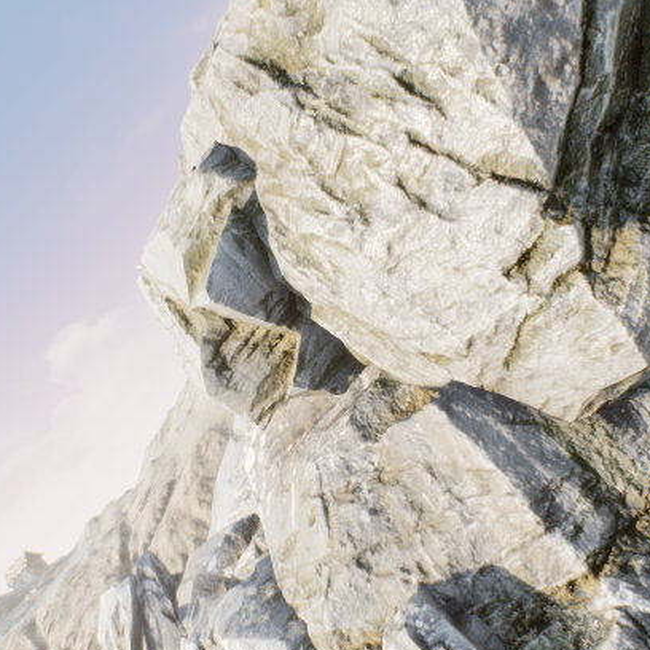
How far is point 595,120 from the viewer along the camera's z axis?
1090 cm

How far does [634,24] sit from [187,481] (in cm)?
3632

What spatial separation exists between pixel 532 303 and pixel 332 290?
545cm

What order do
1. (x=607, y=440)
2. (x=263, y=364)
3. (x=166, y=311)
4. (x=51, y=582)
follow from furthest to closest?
(x=51, y=582), (x=166, y=311), (x=263, y=364), (x=607, y=440)

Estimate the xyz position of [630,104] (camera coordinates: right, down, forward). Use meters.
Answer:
(5.97, -4.24, 11.30)

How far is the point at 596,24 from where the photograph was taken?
10898mm

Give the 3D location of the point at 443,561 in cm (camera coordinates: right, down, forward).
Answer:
(301, 611, 1265)

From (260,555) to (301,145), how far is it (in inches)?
538

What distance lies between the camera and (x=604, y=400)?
39.5ft

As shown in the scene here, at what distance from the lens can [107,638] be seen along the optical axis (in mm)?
20683

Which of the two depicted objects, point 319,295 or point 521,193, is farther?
point 319,295

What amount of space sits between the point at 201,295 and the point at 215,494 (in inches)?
685

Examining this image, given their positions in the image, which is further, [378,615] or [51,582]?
[51,582]

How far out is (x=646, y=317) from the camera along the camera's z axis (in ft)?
35.0

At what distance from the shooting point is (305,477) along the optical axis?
53.7 ft

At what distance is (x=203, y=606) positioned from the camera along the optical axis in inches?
701

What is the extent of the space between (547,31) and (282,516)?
14.7 metres

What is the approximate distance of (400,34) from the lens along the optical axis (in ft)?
38.6

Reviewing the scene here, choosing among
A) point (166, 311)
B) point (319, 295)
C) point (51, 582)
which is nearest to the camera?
point (319, 295)

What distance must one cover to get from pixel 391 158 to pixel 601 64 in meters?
4.20

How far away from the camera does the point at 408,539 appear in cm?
1337

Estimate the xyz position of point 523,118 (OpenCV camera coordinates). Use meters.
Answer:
(3.71, -3.82, 10.66)
